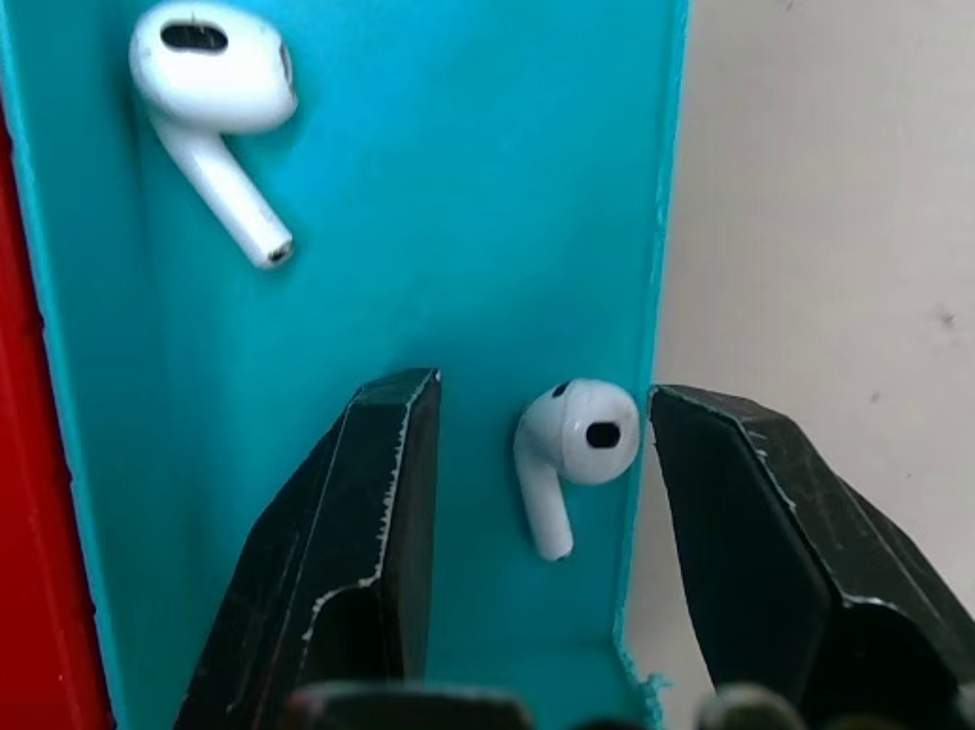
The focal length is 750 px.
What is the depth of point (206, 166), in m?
0.094
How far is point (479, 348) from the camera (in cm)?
11.4
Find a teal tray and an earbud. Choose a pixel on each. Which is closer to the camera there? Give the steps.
Teal tray: at (468, 174), depth ~ 10.6 cm
Earbud: at (212, 74), depth ~ 8.6 cm
Comparison: 8.6 < 10.6
Answer: earbud
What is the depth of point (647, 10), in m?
0.103
